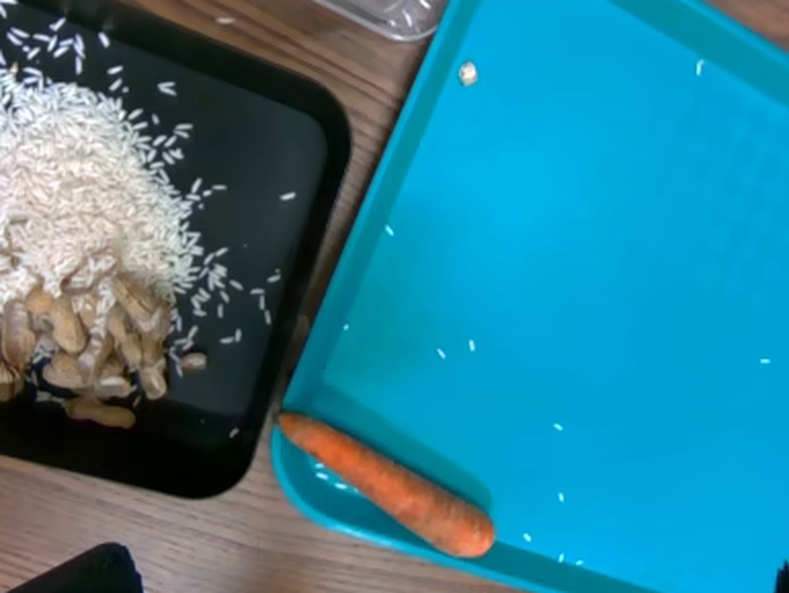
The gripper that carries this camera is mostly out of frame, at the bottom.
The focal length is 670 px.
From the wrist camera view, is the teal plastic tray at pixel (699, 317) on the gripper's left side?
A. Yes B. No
B. No

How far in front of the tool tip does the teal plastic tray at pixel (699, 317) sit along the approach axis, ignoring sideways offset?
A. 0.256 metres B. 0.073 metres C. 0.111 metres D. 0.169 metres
A. 0.256 metres

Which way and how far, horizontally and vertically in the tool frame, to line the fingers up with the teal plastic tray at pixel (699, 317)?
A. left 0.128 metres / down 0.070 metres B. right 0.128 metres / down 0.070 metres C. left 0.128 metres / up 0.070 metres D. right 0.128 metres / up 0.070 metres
B. right 0.128 metres / down 0.070 metres

